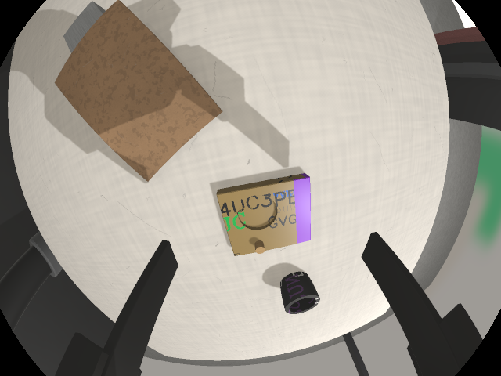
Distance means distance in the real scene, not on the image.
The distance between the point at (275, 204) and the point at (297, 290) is 93 mm.
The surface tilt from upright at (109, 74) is 75°.
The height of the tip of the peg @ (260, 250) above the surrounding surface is 8 mm.
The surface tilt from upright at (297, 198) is 90°.
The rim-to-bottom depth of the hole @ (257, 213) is 4 mm.
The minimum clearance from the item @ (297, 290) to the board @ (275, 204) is 50 mm.
